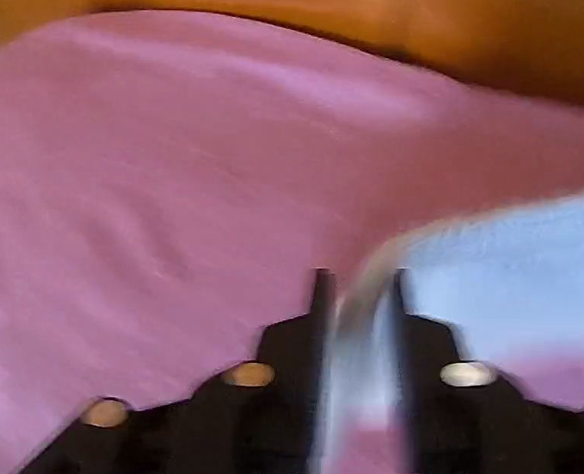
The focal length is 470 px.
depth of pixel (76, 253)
Estimated at 0.291 meters.
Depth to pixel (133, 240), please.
It's roughly 0.299 meters from the lens.
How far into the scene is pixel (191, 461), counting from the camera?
Around 0.063 meters.
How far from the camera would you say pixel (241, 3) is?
Looks like 0.443 meters.
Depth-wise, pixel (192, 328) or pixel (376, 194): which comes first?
Pixel (192, 328) is in front.
